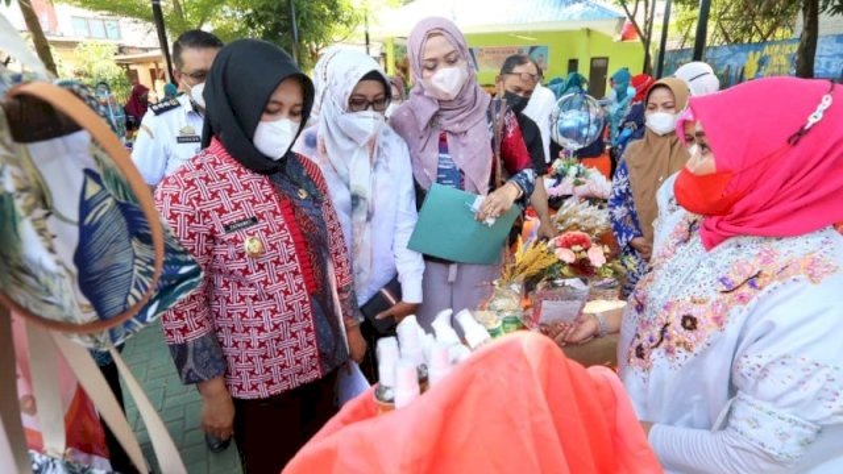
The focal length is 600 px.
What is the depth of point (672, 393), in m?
1.215
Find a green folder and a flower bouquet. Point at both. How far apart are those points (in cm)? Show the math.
Green folder: at (459, 228), depth ≈ 175.4 cm
Flower bouquet: at (514, 287), depth ≈ 147.4 cm
Offset in the image plane ≈ 19.2 cm
Depth offset = 175.4 − 147.4 = 28.0 cm
Straight-line distance = √(offset in the image plane² + depth offset²) = √(19.2² + 28.0²) = 34.0 cm
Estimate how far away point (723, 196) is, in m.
1.180
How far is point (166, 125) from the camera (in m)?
2.217
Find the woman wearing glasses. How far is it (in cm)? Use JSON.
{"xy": [368, 178], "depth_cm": 172.8}
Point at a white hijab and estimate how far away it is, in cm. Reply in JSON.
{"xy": [352, 146], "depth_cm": 172.8}
